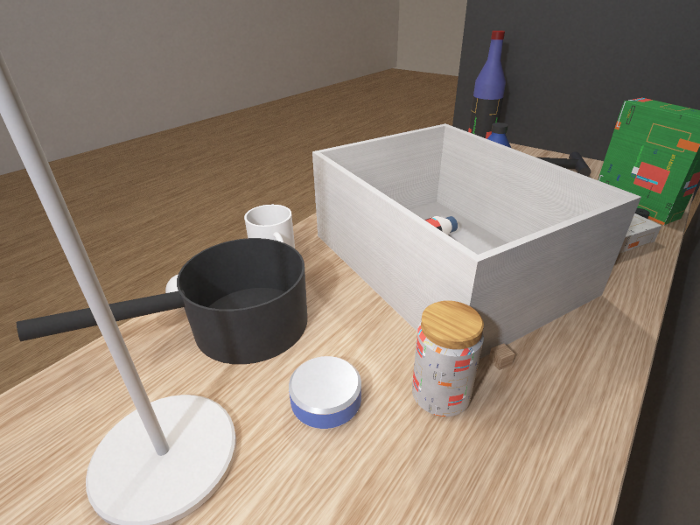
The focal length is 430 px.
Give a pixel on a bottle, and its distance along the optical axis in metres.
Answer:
(488, 90), 1.094 metres

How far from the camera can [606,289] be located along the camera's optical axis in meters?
0.693

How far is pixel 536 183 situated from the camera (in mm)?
713

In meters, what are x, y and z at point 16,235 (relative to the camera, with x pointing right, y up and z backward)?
(-1.677, 0.134, -2.167)

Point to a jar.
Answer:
(446, 357)

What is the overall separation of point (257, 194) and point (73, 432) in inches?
83.86

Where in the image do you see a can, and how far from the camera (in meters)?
(325, 392), 0.489 meters

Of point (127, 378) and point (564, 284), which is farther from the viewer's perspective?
point (564, 284)

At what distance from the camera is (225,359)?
1.867ft

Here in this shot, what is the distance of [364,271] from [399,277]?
0.105m

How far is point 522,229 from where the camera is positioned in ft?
2.520

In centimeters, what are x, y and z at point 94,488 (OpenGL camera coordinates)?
(-25.0, -22.2, -42.3)

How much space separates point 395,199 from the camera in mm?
891

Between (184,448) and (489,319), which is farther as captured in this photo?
(489,319)

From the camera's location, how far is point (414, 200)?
0.919m

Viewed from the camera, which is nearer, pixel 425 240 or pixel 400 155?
pixel 425 240

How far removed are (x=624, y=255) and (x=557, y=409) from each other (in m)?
0.406

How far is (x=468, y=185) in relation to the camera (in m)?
0.854

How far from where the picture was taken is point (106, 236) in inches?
84.53

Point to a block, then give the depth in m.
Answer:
(501, 356), 0.549 m

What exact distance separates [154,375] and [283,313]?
0.186 metres
